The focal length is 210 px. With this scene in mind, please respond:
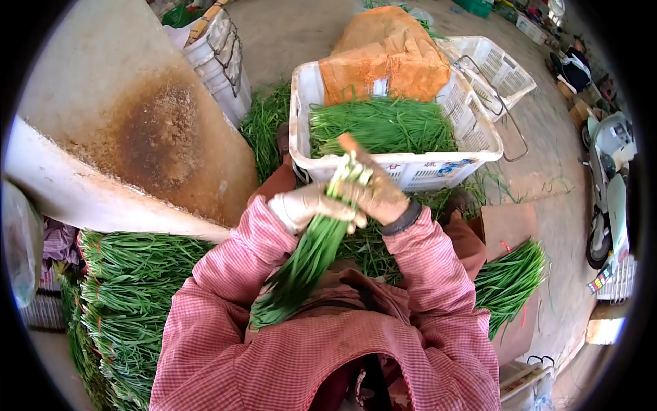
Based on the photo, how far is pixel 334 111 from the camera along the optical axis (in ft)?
2.591

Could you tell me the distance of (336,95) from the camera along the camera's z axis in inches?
31.17

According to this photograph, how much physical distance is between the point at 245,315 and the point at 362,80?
2.787 feet

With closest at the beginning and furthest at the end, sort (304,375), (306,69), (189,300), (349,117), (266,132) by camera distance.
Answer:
(304,375) < (189,300) < (306,69) < (349,117) < (266,132)

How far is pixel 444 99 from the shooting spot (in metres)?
0.739

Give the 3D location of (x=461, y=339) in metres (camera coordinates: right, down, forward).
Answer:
(0.192, 0.182, 0.199)

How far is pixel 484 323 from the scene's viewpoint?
0.664ft

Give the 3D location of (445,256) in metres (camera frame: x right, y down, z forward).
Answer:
(0.169, 0.067, 0.248)

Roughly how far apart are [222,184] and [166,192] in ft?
0.770

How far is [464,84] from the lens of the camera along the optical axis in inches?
22.31

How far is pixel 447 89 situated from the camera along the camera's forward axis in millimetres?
682

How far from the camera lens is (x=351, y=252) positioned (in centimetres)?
80.6

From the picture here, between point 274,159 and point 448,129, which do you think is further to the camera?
point 274,159

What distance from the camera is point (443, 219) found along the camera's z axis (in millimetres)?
747

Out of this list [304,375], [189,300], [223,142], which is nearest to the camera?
[304,375]

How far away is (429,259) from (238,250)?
26.3 cm

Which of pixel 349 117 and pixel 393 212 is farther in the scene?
pixel 349 117

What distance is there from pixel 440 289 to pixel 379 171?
0.187 meters

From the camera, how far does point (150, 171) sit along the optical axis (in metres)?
0.270

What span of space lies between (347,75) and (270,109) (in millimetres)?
423

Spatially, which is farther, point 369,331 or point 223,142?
point 223,142

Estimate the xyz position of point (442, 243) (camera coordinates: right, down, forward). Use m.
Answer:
(0.163, 0.049, 0.248)

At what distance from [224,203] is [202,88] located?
351 mm
